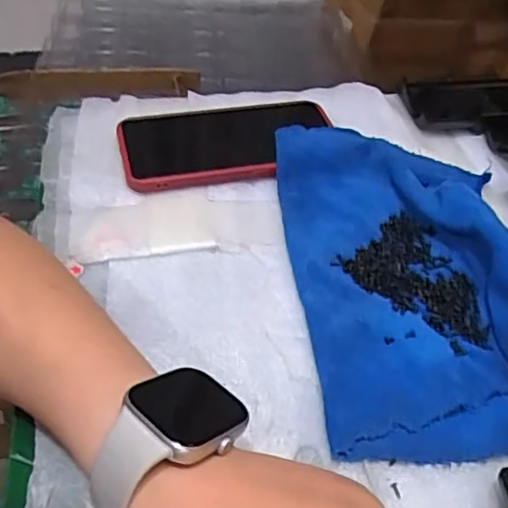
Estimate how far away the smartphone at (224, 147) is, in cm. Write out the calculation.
Edges: (119, 150), (331, 123)
True size parallel to the image plane ≈ 16.2 cm
Size in the image = √((331 − 119)² + (150 − 123)²) = 214 px
Focal length ≈ 600 px
Depth = focal length × true size ÷ size in the image = 600 × 16.2 ÷ 214 = 45.4 cm
